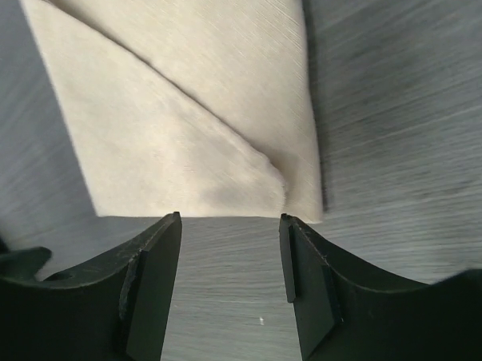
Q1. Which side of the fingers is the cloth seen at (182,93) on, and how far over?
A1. left: 3.6 centimeters

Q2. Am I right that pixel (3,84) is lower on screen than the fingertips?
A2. no

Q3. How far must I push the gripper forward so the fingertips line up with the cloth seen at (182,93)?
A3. ~11.1 centimeters

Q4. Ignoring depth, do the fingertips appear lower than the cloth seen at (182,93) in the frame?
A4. yes

